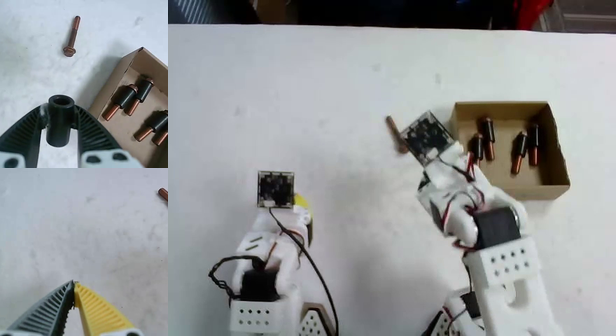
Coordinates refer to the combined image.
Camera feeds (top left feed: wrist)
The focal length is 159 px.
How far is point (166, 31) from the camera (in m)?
0.332
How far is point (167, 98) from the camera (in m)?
0.286
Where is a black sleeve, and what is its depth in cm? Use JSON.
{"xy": [60, 120], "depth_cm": 11.6}
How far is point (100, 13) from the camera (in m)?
0.298
